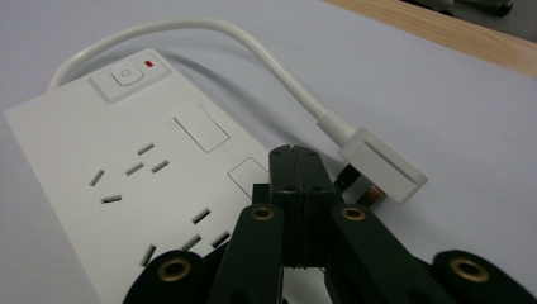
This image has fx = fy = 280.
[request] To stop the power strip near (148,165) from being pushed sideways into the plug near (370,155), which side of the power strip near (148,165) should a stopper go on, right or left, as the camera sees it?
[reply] right
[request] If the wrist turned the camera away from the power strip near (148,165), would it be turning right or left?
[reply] right
